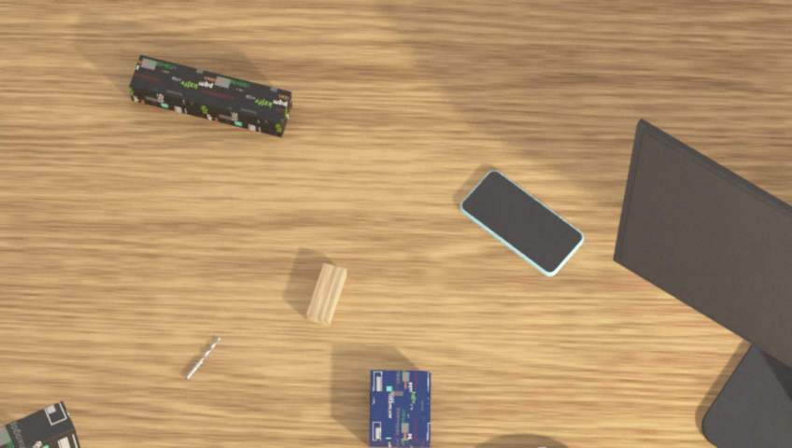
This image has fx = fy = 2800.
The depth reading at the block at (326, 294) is 10.8 ft.
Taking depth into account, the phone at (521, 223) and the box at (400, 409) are 0.9 ft apart.
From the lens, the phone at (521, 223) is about 11.0 ft away.
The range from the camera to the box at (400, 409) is 10.6 ft.
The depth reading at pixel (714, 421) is 10.6 ft.
